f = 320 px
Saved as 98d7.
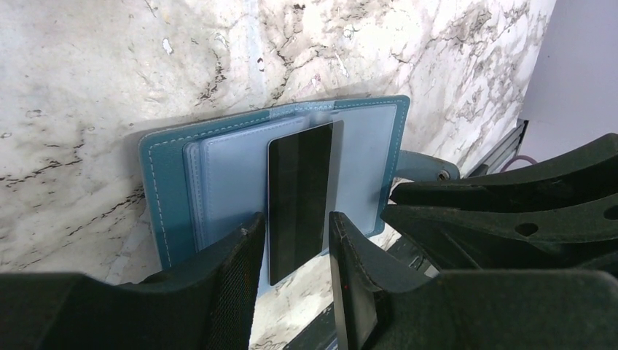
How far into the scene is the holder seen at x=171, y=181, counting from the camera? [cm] 11.4 centimetres
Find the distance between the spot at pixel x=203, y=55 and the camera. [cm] 11.7 centimetres
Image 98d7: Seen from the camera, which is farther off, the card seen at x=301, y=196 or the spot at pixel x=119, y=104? The card seen at x=301, y=196
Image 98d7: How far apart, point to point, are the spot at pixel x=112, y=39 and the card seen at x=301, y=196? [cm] 10.4 centimetres
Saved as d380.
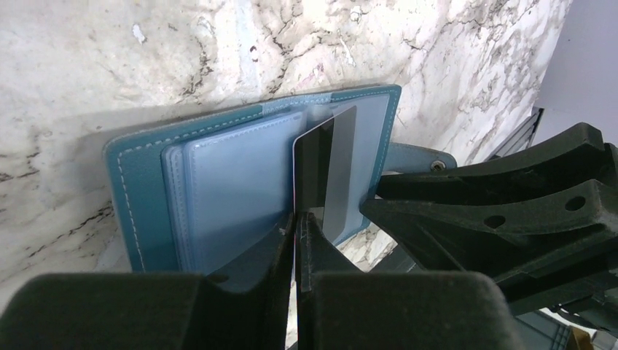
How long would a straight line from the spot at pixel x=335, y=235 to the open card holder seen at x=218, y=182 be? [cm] 10.1 centimetres
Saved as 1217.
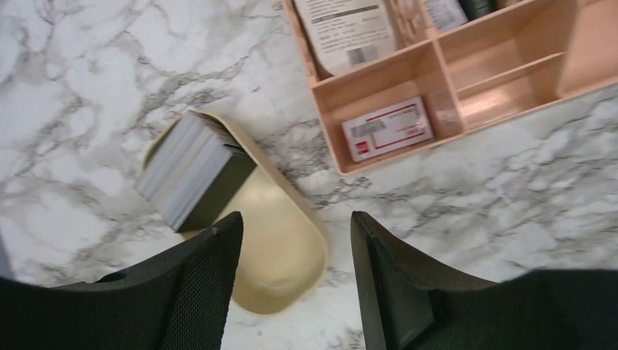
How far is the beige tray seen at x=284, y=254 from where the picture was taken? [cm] 30.5 centimetres
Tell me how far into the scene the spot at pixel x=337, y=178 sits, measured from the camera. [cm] 29.5 centimetres
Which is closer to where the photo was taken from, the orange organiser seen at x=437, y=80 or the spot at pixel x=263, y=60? The orange organiser seen at x=437, y=80
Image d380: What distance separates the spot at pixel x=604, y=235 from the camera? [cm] 12.4 centimetres
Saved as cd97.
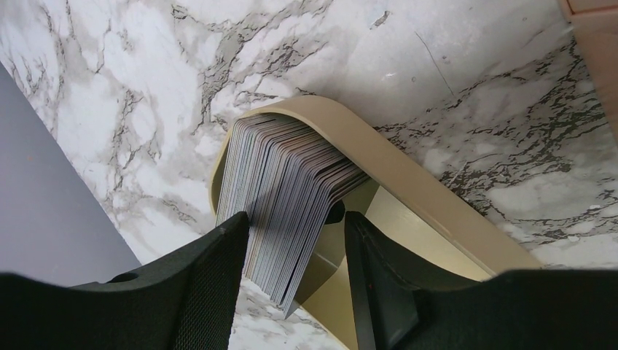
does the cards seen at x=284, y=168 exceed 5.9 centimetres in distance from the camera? Yes
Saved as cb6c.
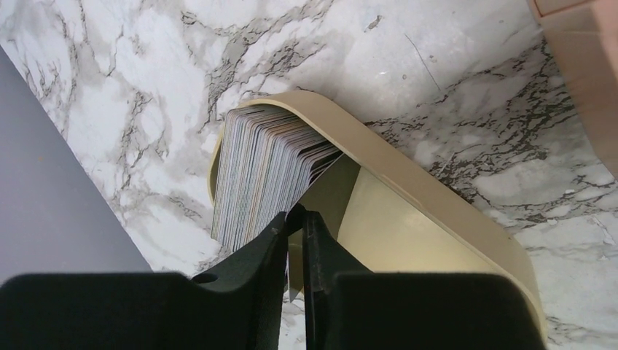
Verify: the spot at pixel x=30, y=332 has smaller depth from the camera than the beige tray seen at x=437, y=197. Yes
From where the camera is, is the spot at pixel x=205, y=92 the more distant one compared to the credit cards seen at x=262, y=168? Yes
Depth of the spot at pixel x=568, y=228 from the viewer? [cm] 15.2 centimetres
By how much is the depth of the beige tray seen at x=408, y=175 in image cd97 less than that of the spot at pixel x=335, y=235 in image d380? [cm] 5.3 centimetres
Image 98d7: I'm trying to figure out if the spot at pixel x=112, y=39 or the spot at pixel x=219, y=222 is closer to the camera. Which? The spot at pixel x=112, y=39
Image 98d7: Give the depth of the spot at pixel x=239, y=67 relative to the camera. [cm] 12.9 centimetres
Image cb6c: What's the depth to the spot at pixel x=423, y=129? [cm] 16.6 centimetres
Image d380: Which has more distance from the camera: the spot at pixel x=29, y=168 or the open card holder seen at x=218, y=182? The open card holder seen at x=218, y=182
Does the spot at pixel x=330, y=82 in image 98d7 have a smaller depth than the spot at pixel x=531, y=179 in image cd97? No
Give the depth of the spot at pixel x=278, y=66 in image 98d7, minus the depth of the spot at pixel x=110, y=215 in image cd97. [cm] -20.4 centimetres
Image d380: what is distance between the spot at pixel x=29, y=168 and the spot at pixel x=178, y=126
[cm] 3.9 centimetres
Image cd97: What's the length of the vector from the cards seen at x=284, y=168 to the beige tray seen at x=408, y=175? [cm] 5.7 centimetres
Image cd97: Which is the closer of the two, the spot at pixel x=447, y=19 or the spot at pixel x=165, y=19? The spot at pixel x=447, y=19
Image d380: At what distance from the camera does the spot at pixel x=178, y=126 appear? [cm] 10.0 centimetres
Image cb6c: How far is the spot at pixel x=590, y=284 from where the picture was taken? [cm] 15.7 centimetres
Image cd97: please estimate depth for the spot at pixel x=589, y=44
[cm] 11.3 centimetres
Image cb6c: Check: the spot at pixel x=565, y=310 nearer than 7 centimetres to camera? No
